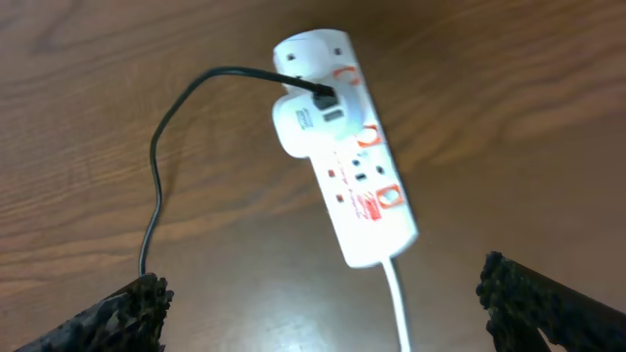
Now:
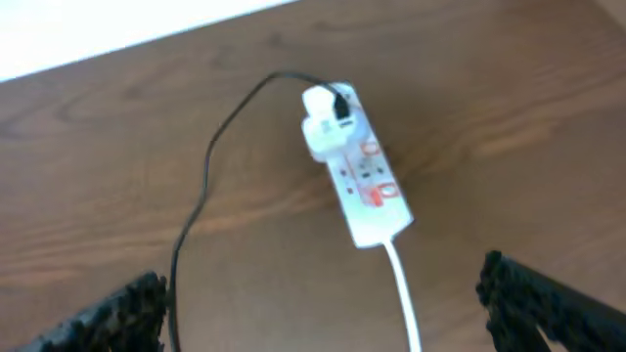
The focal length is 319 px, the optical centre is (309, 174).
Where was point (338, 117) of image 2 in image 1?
[322, 108]
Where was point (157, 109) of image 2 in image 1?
[84, 67]
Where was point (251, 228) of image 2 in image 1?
[224, 234]
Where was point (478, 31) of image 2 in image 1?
out of view
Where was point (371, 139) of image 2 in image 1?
[369, 121]
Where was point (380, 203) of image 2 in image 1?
[377, 216]
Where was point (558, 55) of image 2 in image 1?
out of view
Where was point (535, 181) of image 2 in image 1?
[586, 173]
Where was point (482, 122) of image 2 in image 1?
[530, 83]
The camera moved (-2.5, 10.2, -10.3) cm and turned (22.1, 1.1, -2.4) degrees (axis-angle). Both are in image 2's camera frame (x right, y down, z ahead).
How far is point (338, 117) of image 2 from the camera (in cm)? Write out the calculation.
Match in image 1: (322, 108)
Lens distortion: small
Without the rotation = (322, 108) rotated by (-22.1, -1.1, 2.4) degrees = (316, 233)
Disparity in y = 233 - 117 = 116 px
Pixels from centre = 233 - 174 = 59 px
Depth = (focal length × move down - pixels from centre × move ahead) / disparity = (319 × 10.2 - 59 × (-10.3)) / 116 = (3253.8 - (-607.7)) / 116 = 3861.5 / 116 = 33.3 cm
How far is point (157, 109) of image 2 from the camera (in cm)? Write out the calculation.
Match in image 1: (84, 67)
Lens distortion: small
Without the rotation = (84, 67) rotated by (-22.1, -1.1, 2.4) degrees = (90, 184)
Disparity in y = 184 - 109 = 75 px
Pixels from centre = 184 - 174 = 10 px
Depth = (focal length × move down - pixels from centre × move ahead) / disparity = (319 × 10.2 - 10 × (-10.3)) / 75 = (3253.8 - (-103)) / 75 = 3356.8 / 75 = 44.8 cm
